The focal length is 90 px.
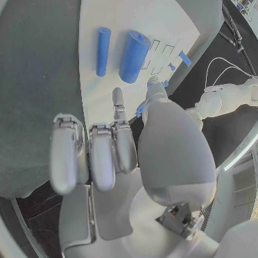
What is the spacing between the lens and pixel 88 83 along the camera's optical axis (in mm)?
126

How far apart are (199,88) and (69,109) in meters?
0.820

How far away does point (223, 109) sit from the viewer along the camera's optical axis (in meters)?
0.261

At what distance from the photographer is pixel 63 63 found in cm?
8.2

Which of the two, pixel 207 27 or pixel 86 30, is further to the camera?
pixel 207 27

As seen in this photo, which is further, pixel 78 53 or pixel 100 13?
pixel 78 53

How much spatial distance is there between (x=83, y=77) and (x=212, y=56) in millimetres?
806

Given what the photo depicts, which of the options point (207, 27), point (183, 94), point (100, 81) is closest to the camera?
point (100, 81)

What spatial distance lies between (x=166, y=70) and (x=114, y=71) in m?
0.197

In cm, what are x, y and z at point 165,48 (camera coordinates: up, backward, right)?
(12.4, -14.4, 6.9)

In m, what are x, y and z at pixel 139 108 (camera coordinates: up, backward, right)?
(0.065, -0.369, 0.043)

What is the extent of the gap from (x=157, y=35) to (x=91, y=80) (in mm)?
127

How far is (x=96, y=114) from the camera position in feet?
0.686

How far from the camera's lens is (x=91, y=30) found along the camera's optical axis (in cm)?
7.1

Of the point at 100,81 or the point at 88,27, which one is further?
the point at 100,81

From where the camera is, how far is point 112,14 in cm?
6.8

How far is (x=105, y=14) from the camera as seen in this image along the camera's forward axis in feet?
0.212

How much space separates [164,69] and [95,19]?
9.35 inches

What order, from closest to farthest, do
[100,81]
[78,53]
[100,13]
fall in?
[100,13], [78,53], [100,81]

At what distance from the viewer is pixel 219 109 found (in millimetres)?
266

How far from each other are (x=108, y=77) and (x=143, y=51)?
0.071 m

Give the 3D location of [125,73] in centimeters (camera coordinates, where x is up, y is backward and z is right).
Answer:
(6.4, -12.7, -0.6)

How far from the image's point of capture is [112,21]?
7.4 centimetres
